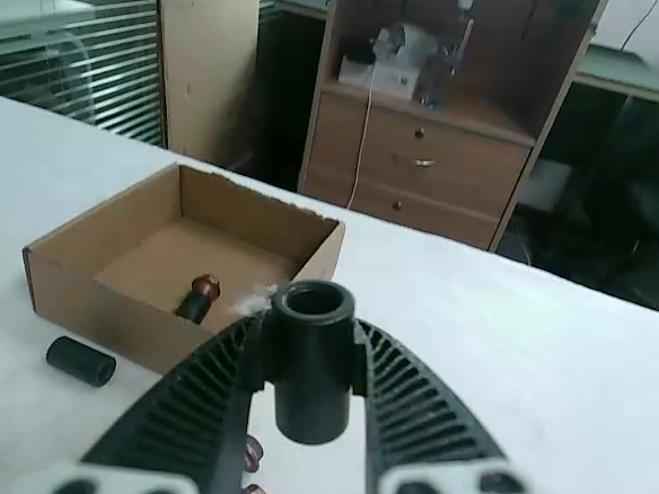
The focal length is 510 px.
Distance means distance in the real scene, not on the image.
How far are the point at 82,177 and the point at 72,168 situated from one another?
0.070 feet

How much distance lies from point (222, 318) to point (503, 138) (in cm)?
141.5

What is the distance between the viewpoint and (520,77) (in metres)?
1.74

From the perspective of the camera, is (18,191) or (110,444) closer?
(110,444)

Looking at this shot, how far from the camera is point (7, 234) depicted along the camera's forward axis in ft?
1.28

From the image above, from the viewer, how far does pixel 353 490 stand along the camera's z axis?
267 mm

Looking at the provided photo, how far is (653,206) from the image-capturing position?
165.0 cm

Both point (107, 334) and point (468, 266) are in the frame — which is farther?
point (468, 266)

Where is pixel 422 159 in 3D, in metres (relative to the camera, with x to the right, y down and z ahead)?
(0.304, -0.286, 1.668)

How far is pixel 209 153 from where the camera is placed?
1.84m

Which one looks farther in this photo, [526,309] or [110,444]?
[526,309]

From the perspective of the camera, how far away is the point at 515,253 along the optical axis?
6.596ft

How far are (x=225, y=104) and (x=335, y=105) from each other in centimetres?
43.7

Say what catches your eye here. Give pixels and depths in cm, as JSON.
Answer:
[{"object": "black sleeve", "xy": [313, 378], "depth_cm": 12.5}]

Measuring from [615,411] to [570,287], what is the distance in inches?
5.97

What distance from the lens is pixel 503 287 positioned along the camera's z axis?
461 millimetres

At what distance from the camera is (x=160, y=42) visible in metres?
1.43

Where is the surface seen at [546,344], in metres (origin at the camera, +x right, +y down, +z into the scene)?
(0.172, 0.077, 0.404)
